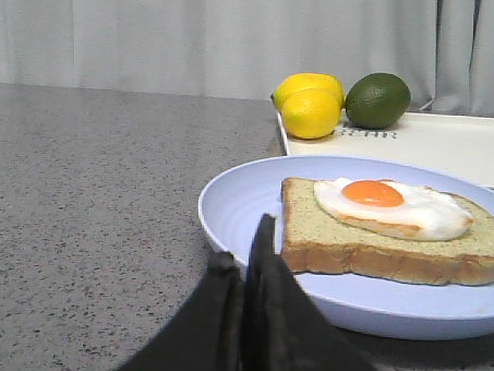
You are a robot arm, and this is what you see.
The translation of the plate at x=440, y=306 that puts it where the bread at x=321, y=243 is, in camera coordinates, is 65mm left, 33mm up and 10mm forward.
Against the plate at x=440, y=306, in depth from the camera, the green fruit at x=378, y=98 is farther.
